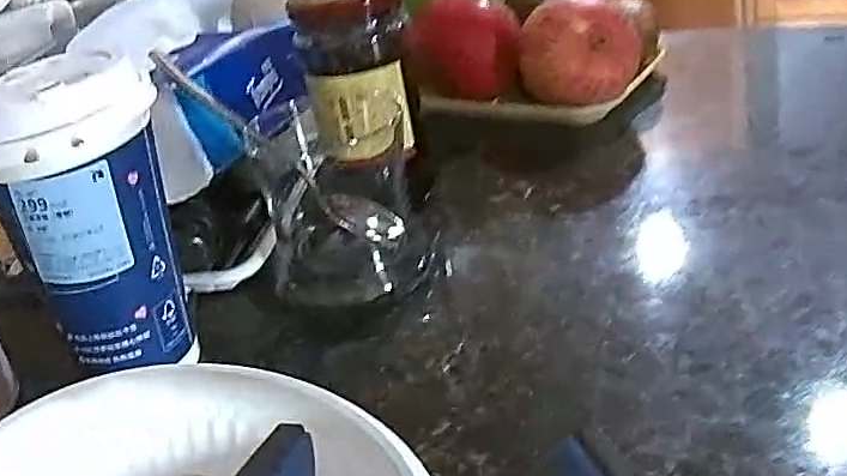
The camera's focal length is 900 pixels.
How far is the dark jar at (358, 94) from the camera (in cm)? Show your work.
Actual span ≈ 5.8 cm
Opposite edges: (312, 103), (416, 85)
Span in pixels = √((416 − 312)² + (103 − 85)²) = 106 px
Distance from the camera = focal length × actual span / span in pixels = 900 × 5.8 / 106 = 49.2 cm
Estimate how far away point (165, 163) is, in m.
0.44
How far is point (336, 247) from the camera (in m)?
0.44
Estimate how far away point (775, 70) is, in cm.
63.5
